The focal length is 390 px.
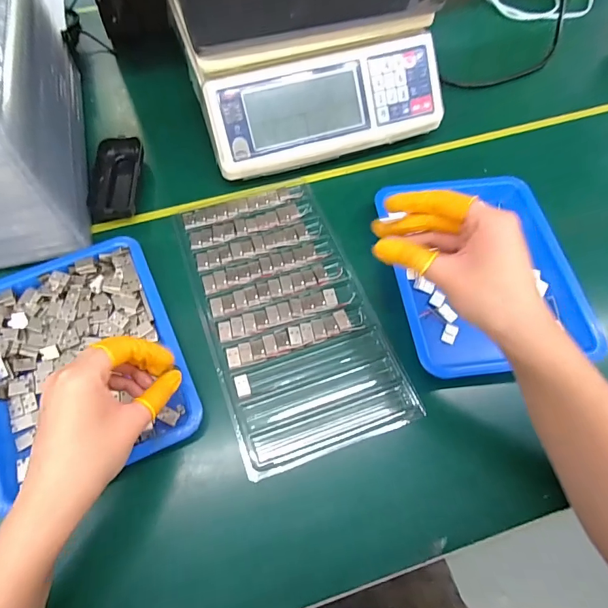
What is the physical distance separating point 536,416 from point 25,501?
34.5 cm

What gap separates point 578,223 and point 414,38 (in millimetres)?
486

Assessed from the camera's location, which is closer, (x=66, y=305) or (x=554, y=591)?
(x=66, y=305)

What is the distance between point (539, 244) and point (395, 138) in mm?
198

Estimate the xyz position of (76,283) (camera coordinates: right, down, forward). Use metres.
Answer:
(-0.230, -0.021, 0.374)

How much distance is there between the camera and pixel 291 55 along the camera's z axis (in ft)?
1.43

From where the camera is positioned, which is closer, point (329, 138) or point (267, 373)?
point (267, 373)

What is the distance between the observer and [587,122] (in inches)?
27.13

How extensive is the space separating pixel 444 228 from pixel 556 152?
574 mm

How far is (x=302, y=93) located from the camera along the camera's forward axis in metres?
0.44

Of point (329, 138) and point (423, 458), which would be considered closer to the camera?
point (423, 458)

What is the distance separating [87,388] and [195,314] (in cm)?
16.1

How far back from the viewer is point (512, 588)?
992mm

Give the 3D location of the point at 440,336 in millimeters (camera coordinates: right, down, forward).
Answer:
(130, 31, 394)

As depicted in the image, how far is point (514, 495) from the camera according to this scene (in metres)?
0.35

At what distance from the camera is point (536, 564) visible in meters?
1.00

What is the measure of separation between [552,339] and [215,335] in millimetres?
268

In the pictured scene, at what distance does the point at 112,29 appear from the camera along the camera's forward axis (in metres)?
0.52

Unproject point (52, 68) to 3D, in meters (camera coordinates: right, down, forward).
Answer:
(-0.278, -0.259, 0.408)

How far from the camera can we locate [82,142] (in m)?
0.44

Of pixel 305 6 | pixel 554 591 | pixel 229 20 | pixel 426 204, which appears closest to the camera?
pixel 426 204

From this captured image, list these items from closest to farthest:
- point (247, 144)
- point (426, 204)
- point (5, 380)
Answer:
point (426, 204)
point (5, 380)
point (247, 144)

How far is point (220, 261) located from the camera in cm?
40.9
